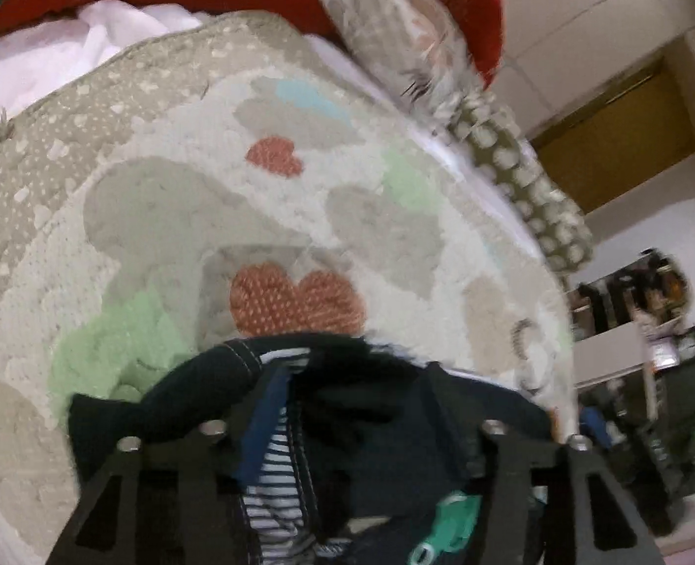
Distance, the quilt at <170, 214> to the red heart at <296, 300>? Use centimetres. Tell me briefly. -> 9.5 centimetres
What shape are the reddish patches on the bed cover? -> Heart shaped
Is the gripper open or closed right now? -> The gripper is open, with its two fingers well apart.
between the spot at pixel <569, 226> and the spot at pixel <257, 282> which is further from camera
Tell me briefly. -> My answer is the spot at pixel <569, 226>.
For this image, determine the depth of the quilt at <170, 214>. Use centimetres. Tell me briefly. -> The quilt at <170, 214> sits about 15.6 centimetres away.
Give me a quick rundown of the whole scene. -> A wrist or gripper camera looks down at a bed with a pale patterned cover in beige, green and red. A dark garment with some striped fabric lies near the gripper fingers, with something green beside it. A tiled floor and a cluttered area of small items are off to the right.
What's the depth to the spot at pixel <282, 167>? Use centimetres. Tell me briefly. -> Estimated at 21.5 centimetres.
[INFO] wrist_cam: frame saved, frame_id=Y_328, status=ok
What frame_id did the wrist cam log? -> Y_328
